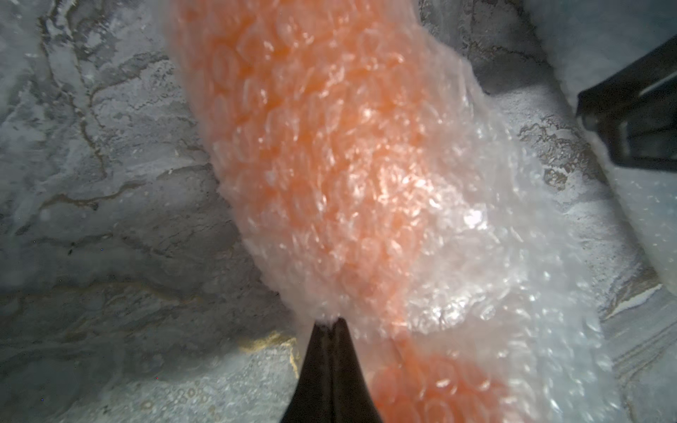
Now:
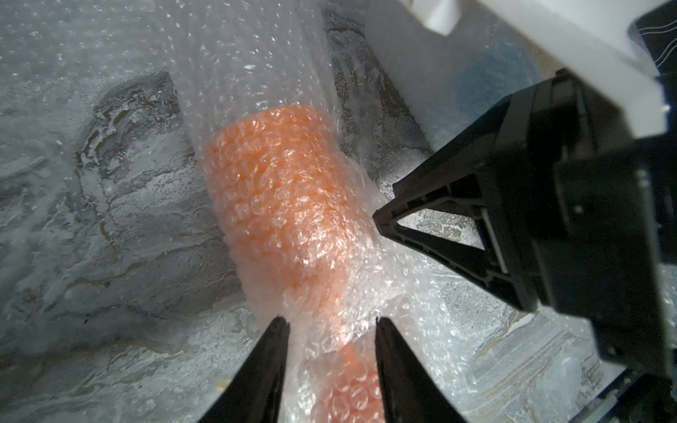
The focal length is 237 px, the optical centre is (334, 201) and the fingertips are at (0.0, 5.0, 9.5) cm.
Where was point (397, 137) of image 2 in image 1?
[492, 35]
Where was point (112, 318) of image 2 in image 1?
[104, 251]
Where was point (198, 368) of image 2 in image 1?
[216, 322]
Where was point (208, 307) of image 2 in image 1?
[227, 247]
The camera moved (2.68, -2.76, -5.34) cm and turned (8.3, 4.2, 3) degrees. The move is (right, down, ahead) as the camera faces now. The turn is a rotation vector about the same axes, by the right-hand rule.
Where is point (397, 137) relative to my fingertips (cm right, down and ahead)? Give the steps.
Match in image 1: (492, 35)
Lens distortion: small
With the camera's turn undone = (492, 35) rotated by (-8.3, -4.2, -3) degrees = (450, 81)
Shift in y = 81 − 137 = -56 px
Pixels from centre = 81 − 201 = -120 px
Depth = (focal length × move down − pixels from centre × move ahead) / shift = (237 × (-2.76) − (-120) × (-5.34)) / (-56) = (-654.12 − 640.8) / (-56) = -1294.92 / (-56) = 23.1 cm
Right of the camera ≈ 6.2 cm
Down from the camera ≈ -5.8 cm
From the fingertips = (right, down, depth) − fingertips = (6.2, -5.8, 23.1) − (0.0, 5.0, 9.5) = (6.2, -10.8, 13.6) cm
Between the fingers? no
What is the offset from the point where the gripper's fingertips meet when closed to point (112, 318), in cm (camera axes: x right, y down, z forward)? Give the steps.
Match in image 1: (104, 251)
Lens distortion: small
With the camera's turn undone = (104, 251) rotated by (-8.3, -4.2, -3) degrees = (59, 308)
Shift in x = 59 − 112 = -53 px
Pixels from centre = 59 − 334 = -275 px
Depth = (focal length × move right − pixels from centre × move ahead) / shift = (237 × 2.68 − (-275) × (-5.34)) / (-53) = (635.16 − 1468.5) / (-53) = -833.34 / (-53) = 15.7 cm
Right of the camera ≈ -14.7 cm
Down from the camera ≈ 7.4 cm
From the fingertips = (right, down, depth) − fingertips = (-14.7, 7.4, 15.7) − (0.0, 5.0, 9.5) = (-14.7, 2.4, 6.2) cm
Between the fingers? no
